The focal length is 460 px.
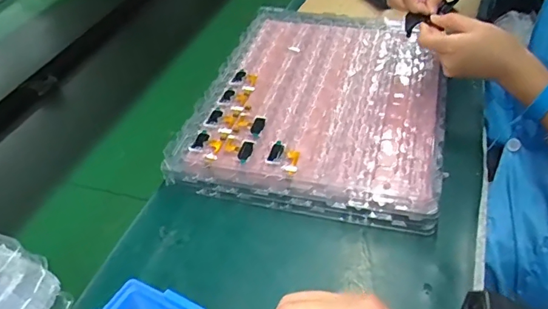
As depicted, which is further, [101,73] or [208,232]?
[101,73]

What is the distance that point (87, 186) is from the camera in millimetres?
558

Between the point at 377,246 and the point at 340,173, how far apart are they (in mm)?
86

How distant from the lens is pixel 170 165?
51.9cm

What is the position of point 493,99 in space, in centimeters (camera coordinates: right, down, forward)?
(39.6, -10.0, 81.8)

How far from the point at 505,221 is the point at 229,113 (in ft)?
1.498

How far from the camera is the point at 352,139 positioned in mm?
529

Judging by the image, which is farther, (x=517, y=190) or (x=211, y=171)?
(x=517, y=190)

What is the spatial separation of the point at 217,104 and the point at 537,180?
47.4 centimetres

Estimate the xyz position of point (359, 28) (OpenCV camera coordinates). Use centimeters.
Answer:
(13.0, -19.2, 70.0)

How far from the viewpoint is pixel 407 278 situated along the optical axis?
1.410 feet

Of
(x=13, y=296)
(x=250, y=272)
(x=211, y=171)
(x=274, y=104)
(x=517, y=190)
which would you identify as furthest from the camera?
(x=517, y=190)

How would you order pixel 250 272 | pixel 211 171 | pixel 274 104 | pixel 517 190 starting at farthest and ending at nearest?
1. pixel 517 190
2. pixel 274 104
3. pixel 211 171
4. pixel 250 272

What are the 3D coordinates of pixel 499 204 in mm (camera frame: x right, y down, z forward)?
(349, 78, 698)

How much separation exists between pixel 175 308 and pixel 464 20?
42.2cm

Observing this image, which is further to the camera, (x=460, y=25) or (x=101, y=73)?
(x=101, y=73)

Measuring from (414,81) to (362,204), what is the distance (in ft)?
0.704

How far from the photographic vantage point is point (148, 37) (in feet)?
3.294

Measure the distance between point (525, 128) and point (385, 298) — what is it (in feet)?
1.372

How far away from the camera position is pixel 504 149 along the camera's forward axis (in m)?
0.731

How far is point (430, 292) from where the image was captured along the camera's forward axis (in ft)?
1.357

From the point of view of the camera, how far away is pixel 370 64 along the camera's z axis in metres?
0.632

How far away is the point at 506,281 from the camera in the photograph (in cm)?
69.6
